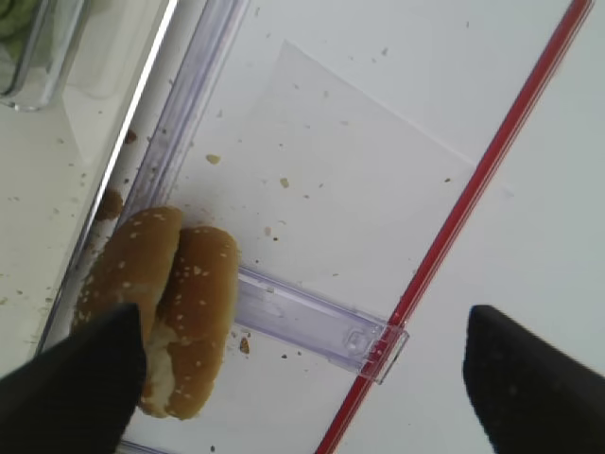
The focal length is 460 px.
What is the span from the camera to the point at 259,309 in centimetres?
27.7

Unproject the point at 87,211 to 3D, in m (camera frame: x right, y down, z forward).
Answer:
(-0.116, -0.001, 0.248)

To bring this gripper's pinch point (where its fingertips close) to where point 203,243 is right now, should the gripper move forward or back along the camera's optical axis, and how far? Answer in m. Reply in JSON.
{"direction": "forward", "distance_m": 0.083}

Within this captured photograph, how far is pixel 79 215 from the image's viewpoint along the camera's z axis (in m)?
0.248

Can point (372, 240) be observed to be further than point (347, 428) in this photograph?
No

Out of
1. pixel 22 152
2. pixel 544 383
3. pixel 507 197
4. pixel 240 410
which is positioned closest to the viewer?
pixel 544 383

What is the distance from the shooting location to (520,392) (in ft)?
0.304

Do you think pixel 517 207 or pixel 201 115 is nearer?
pixel 201 115

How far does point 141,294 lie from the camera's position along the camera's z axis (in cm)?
17.1

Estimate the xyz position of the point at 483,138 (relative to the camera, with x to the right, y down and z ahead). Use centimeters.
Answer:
(10.1, -4.2, 26.3)

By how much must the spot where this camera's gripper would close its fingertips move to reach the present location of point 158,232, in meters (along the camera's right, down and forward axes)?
(-0.060, -0.025, 0.071)

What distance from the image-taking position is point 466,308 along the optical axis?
29.3cm

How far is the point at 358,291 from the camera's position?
11.08 inches

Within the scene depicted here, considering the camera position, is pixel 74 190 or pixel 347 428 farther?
pixel 347 428

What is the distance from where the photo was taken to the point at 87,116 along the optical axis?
23.5 cm

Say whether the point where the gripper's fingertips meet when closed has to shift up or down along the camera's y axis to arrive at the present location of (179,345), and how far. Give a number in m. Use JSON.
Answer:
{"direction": "down", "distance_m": 0.021}

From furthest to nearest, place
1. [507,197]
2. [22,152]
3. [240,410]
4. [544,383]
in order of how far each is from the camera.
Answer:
[240,410], [507,197], [22,152], [544,383]

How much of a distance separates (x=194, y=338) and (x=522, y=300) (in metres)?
0.212

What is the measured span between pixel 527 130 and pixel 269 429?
244 millimetres

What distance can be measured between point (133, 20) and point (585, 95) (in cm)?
24.5

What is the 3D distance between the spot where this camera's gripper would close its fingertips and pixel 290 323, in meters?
0.167

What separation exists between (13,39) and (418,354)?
0.916 ft

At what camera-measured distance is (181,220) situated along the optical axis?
204 mm

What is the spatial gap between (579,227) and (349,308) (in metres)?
0.149

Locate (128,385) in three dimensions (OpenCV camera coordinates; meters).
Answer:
(-0.042, 0.041, 0.110)

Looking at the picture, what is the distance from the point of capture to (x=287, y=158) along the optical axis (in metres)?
0.254

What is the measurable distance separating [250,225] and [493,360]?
0.177 metres
